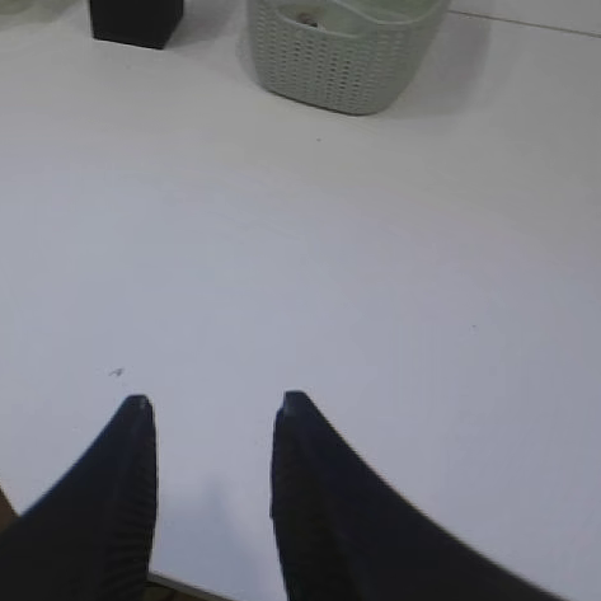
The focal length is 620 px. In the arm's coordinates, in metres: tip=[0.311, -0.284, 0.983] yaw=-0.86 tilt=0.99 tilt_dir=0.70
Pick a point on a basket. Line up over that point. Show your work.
Basket: pixel (346, 56)
Spot straight below the gripper: (201, 571)
Offset right in the image ≈ 0.112 m
Offset up in the image ≈ 0.354 m
Image right, in the arm's axes = (cos(yaw), sin(yaw)) = (cos(-0.86), sin(-0.86)) = (0.652, -0.758)
Image up, in the arm's axes = (-sin(yaw), cos(yaw)) = (0.758, 0.652)
Move = offset right × image right + offset up × image up = 0.112 × (0.652, -0.758) + 0.354 × (0.758, 0.652) = (0.341, 0.146) m
Target = tip + move = (0.311, -0.284) + (0.341, 0.146) = (0.652, -0.138) m
Length of the move = √(0.341² + 0.146²) = 0.371 m
Lined up before moving (within 0.02 m)? 0.371 ≥ 0.02, so no
